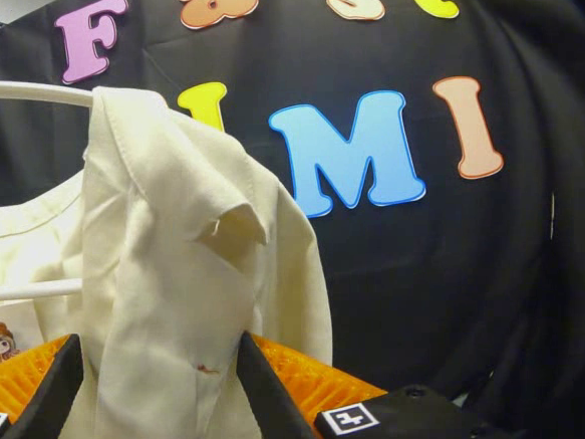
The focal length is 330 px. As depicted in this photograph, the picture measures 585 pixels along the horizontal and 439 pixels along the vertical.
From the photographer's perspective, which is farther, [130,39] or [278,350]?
[130,39]

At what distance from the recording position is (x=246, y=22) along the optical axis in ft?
2.337

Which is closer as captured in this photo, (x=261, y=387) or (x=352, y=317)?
(x=261, y=387)

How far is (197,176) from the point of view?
0.110m

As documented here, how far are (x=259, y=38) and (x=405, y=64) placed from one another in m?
0.404

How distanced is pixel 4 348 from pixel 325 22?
3.131 feet

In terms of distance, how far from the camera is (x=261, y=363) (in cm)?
12.0

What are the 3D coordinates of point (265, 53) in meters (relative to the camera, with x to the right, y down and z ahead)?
(-0.031, -0.466, 0.719)

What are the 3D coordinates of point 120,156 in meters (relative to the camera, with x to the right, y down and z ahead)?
(-0.064, -0.028, 0.107)

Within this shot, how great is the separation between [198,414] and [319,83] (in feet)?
2.562

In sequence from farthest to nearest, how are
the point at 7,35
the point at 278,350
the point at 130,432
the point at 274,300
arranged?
the point at 7,35 > the point at 274,300 > the point at 278,350 > the point at 130,432

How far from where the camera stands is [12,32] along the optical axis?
0.641 metres

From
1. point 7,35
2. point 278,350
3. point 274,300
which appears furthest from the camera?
point 7,35

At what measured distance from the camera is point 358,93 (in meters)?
0.740

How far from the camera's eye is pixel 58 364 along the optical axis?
87mm

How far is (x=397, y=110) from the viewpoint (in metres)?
0.746

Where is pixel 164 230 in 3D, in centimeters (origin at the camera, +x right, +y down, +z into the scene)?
(-4.6, 0.5, 10.9)

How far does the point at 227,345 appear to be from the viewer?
134 millimetres

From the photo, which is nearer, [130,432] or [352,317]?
[130,432]

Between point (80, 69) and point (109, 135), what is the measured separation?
35.38 inches

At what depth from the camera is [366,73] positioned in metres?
0.739

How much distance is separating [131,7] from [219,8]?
28.2 cm

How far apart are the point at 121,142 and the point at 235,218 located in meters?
0.056
